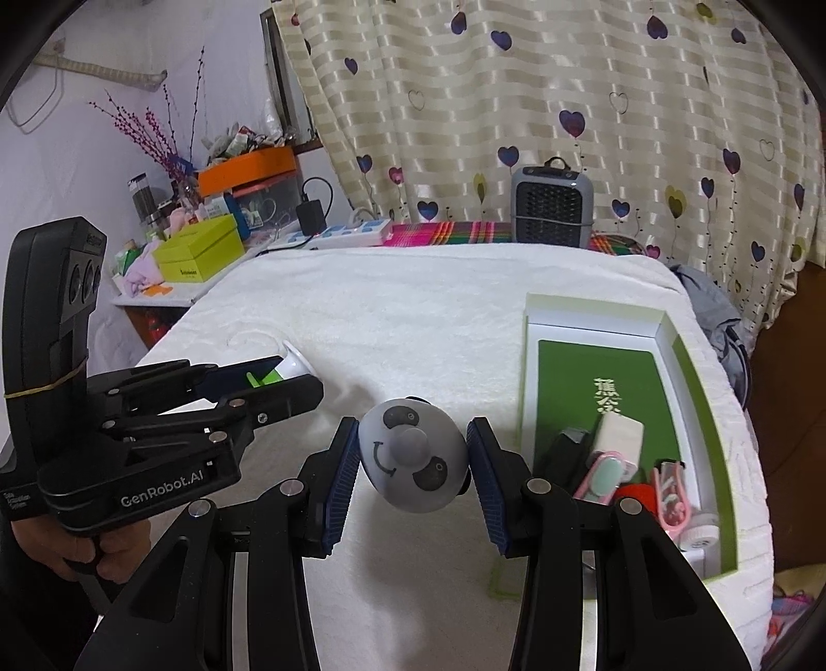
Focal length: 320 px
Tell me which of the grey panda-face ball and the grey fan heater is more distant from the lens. the grey fan heater
